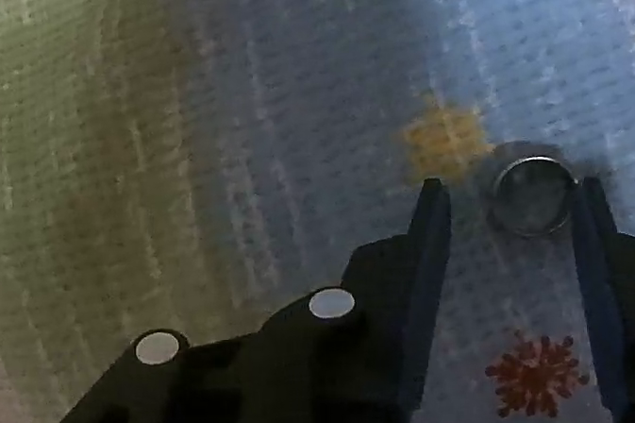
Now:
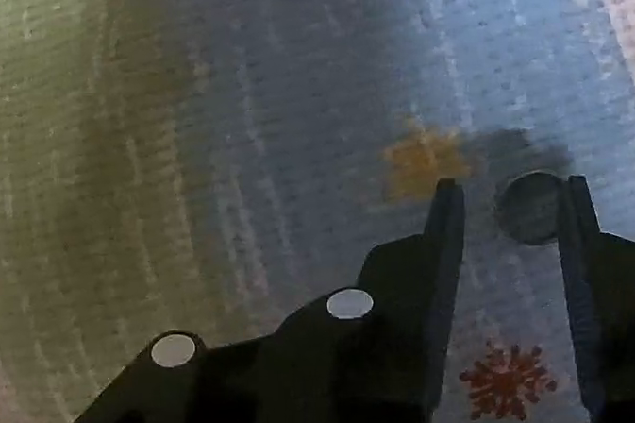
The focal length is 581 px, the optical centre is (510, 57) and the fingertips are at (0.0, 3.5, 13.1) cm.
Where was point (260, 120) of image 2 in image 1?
[270, 99]
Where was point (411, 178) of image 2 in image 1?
[431, 159]
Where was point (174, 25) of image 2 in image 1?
[178, 1]
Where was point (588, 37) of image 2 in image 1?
[618, 5]
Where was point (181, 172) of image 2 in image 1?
[187, 157]
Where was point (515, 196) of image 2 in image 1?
[543, 175]
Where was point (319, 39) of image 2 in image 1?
[331, 12]
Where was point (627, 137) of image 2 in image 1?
out of view
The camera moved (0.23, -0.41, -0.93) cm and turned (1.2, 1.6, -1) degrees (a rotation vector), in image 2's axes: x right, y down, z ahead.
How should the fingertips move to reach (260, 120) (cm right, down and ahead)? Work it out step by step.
Match in image 1: (270, 99)
Lens distortion: too large to triangulate
Depth ≈ 13.7 cm
Right of the camera ≈ -6.3 cm
Down from the camera ≈ 1.6 cm
From the fingertips = (right, down, depth) − fingertips = (-6.3, 1.6, 13.7) − (0.0, 3.5, 13.1) = (-6.3, -1.9, 0.6) cm
If I closed now, would that point be between the fingertips? no
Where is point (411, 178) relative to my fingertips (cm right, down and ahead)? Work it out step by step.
Match in image 1: (431, 159)
Lens distortion: small
Without the rotation = (431, 159) rotated by (-1.2, -1.6, 1) degrees = (412, 171)
Parallax in y = 171 − 178 = -7 px, too small to triangulate
Depth ≈ 13.9 cm
Right of the camera = (x − centre x) × depth / focal length = (411 − 510) × 13.9 / 581 = -2.4 cm
Down from the camera = (y − centre y) × depth / focal length = (178 − 57) × 13.9 / 581 = 2.9 cm
From the fingertips = (right, down, depth) − fingertips = (-2.4, 2.9, 13.9) − (0.0, 3.5, 13.1) = (-2.4, -0.6, 0.8) cm
If I closed now, would that point be between the fingertips? maybe
